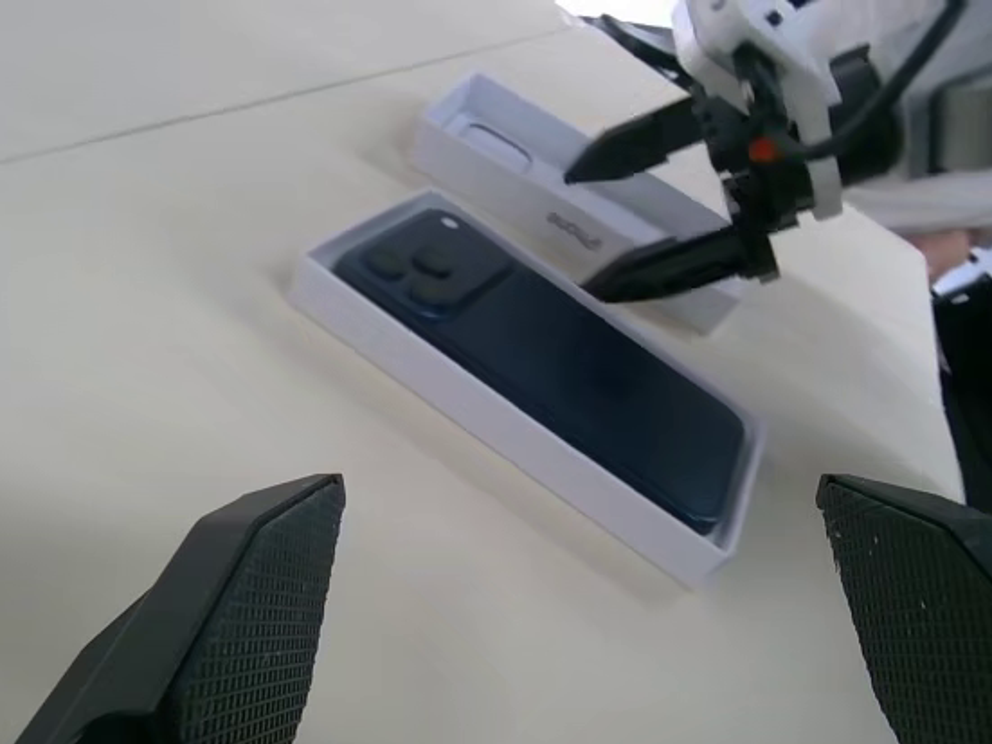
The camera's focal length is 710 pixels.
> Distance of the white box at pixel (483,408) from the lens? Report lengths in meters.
I'd estimate 0.23 meters.
